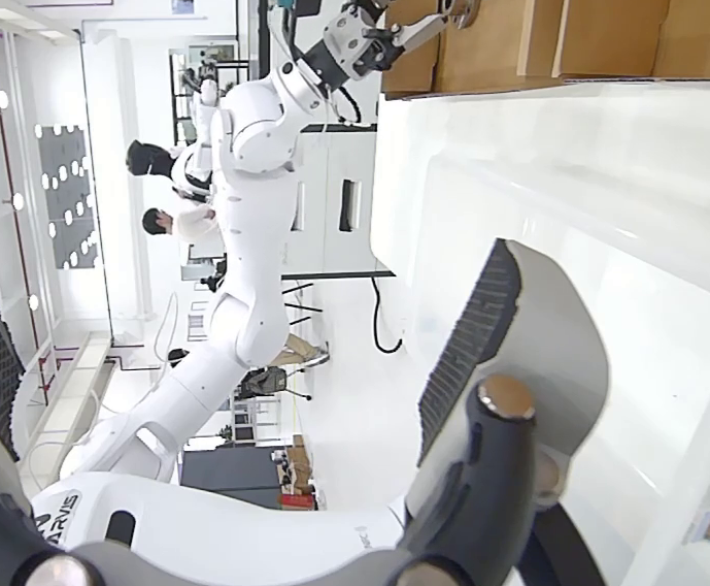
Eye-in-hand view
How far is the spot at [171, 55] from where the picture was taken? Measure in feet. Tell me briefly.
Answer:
About 18.1ft.
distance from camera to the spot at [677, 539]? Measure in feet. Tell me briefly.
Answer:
About 0.8ft from the camera.
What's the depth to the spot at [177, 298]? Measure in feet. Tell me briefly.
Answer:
Maybe 21.3ft.
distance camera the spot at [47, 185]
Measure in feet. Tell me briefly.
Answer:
19.1ft from the camera.
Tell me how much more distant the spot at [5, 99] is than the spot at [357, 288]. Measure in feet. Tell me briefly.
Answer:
About 6.2ft.
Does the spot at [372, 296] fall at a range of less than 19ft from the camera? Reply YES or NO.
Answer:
YES
